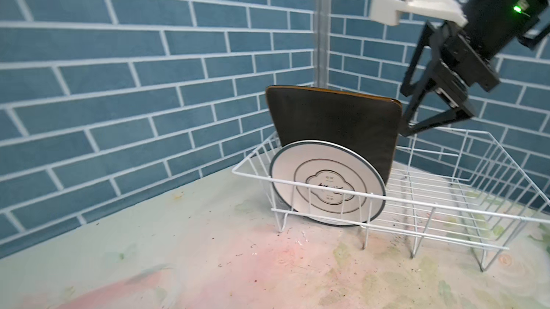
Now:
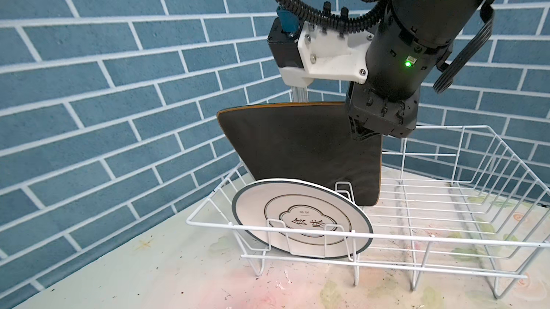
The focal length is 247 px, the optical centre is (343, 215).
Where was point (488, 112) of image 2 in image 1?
[490, 121]
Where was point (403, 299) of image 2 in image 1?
[404, 263]
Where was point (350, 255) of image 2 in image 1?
[362, 222]
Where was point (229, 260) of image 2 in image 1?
[253, 218]
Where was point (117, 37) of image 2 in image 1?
[178, 12]
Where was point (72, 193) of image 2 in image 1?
[123, 142]
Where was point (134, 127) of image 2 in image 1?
[179, 93]
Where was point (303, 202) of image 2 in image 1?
[330, 167]
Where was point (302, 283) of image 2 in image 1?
[318, 242]
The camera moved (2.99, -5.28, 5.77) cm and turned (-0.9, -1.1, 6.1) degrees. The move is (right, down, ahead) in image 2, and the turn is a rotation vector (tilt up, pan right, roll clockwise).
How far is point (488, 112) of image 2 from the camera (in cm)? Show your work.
In image 1: (490, 121)
Lens distortion: small, but non-square pixels can throw off triangulation
Estimated depth ~ 51.4 cm
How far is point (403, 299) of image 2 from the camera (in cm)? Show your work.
In image 1: (404, 263)
Lens distortion: small, but non-square pixels can throw off triangulation
Estimated depth ~ 34.0 cm
